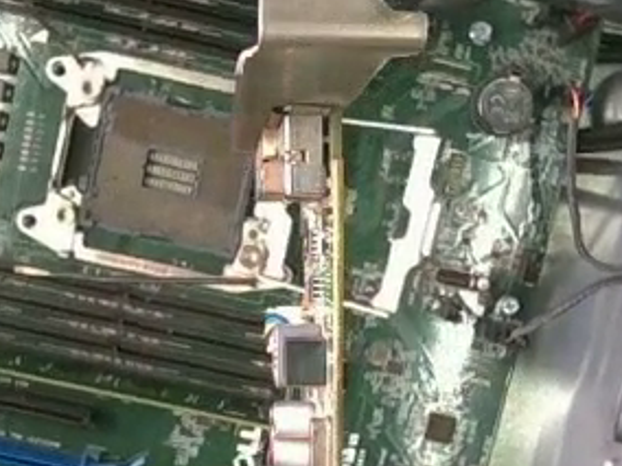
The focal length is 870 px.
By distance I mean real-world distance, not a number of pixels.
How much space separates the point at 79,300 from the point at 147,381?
0.129 feet

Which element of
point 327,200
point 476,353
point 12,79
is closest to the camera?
point 327,200

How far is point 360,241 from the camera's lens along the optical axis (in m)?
0.326

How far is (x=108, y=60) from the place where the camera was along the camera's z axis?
1.027ft

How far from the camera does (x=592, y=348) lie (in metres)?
0.351

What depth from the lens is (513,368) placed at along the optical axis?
334 mm

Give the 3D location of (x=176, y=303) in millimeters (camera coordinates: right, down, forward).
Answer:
(-50, 26, 315)

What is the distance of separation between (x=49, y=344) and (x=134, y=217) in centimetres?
5.7

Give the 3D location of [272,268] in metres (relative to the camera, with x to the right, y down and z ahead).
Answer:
(-0.014, 0.013, 0.311)

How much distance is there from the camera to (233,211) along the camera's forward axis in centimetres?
31.8

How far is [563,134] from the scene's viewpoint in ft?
1.093

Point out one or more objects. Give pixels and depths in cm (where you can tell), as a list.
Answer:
- gpu [301,379]
- CPU socket [145,180]: 31.5 cm

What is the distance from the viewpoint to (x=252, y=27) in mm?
316

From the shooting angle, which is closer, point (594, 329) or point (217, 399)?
point (217, 399)

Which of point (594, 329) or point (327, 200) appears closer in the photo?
point (327, 200)

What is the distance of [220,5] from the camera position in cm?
31.6

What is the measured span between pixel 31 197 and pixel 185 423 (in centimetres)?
10.2

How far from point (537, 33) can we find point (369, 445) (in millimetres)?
165
